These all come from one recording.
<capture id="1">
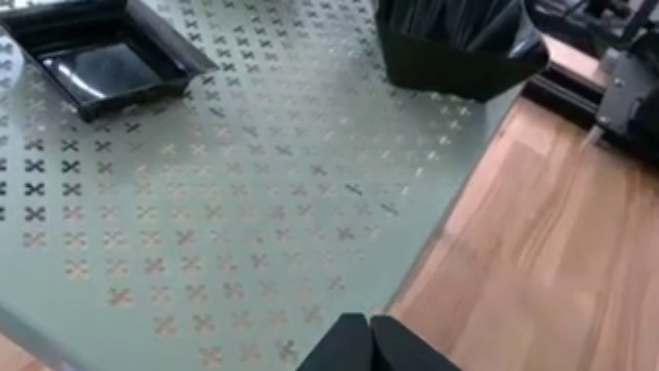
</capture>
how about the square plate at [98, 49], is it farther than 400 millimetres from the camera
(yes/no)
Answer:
No.
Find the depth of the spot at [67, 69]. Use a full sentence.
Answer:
The estimated depth of the spot at [67, 69] from the camera is 241 millimetres.
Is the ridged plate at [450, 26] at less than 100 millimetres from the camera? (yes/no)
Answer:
No.
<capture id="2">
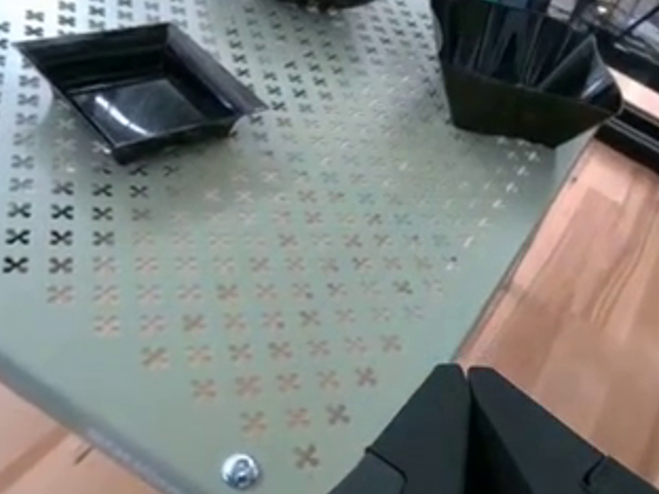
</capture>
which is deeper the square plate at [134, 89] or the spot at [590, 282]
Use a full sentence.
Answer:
Between the spot at [590, 282] and the square plate at [134, 89], the one that lies farther from the camera is the spot at [590, 282].
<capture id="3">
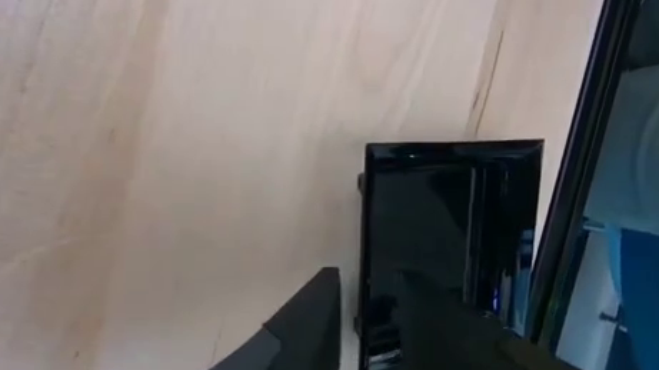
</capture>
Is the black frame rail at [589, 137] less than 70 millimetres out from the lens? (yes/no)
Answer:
No.
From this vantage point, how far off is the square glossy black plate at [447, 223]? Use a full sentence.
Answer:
The distance from the camera to the square glossy black plate at [447, 223] is 115 millimetres.
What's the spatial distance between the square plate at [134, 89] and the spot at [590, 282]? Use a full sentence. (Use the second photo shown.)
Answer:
The distance from the square plate at [134, 89] to the spot at [590, 282] is 356 millimetres.
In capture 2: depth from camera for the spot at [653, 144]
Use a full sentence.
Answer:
By my estimate, the spot at [653, 144] is 629 millimetres from the camera.
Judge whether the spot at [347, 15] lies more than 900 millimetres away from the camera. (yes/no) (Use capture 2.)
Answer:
No.
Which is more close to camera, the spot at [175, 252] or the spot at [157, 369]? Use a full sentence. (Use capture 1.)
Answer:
Of the two, the spot at [175, 252] and the spot at [157, 369], the one nearest the camera is the spot at [157, 369].
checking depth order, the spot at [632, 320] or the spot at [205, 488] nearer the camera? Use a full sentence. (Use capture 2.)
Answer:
Of the spot at [632, 320] and the spot at [205, 488], the shallower in depth is the spot at [205, 488].
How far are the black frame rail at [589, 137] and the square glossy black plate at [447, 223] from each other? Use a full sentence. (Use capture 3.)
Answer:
The distance separating the black frame rail at [589, 137] and the square glossy black plate at [447, 223] is roughly 89 millimetres.
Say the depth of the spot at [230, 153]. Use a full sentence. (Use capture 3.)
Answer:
The spot at [230, 153] is at a depth of 103 millimetres.
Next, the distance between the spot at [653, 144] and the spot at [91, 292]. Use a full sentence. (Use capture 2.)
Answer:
The distance of the spot at [653, 144] from the spot at [91, 292] is about 585 millimetres.
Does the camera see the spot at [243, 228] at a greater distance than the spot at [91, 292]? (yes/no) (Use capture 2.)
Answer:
Yes.
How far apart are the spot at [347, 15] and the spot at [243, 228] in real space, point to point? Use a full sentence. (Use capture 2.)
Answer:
Between the spot at [347, 15] and the spot at [243, 228], the distance is 172 millimetres.
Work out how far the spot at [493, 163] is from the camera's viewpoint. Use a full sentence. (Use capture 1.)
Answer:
The spot at [493, 163] appears at a camera distance of 561 millimetres.
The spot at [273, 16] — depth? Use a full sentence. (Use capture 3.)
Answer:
The camera depth at the spot at [273, 16] is 104 millimetres.
